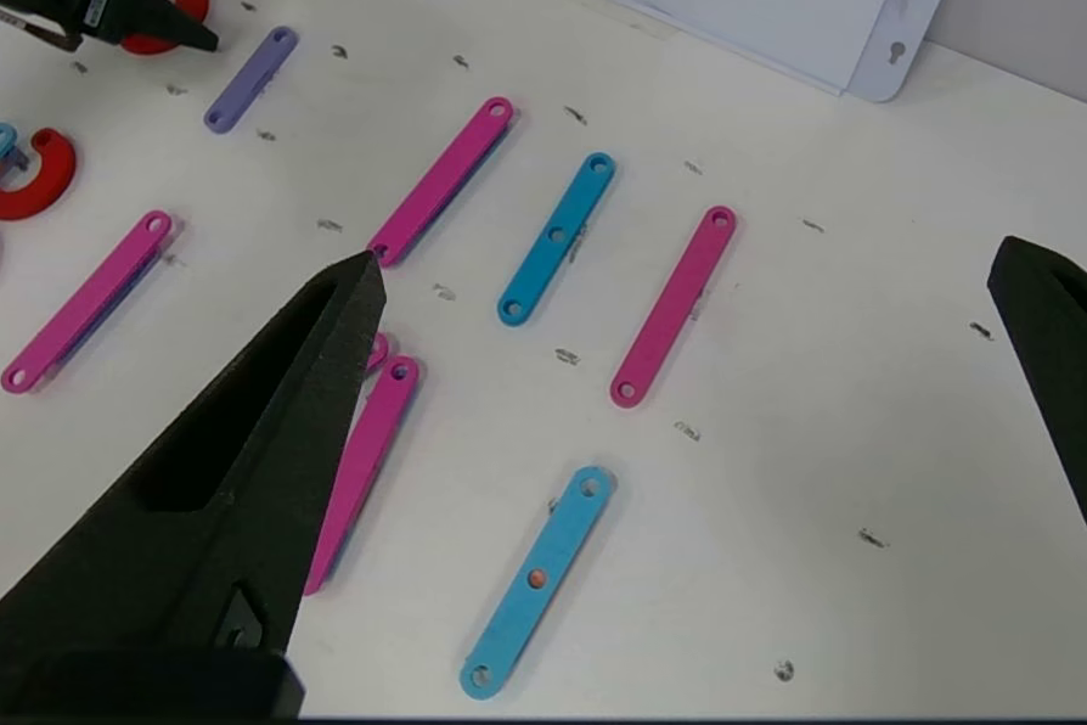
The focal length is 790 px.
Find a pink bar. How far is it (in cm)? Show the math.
Location: (714, 232)
Opposite edges: (619, 406), (727, 209)
Size in the image = √((727 - 619)² + (406 - 209)²) = 225 px
Real size ≈ 13.0 cm
Distance = focal length × real size / size in the image = 790 × 13.0 / 225 = 45.6 cm
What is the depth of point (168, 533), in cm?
8.3
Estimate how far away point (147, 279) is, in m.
0.47
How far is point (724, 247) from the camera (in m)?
0.45
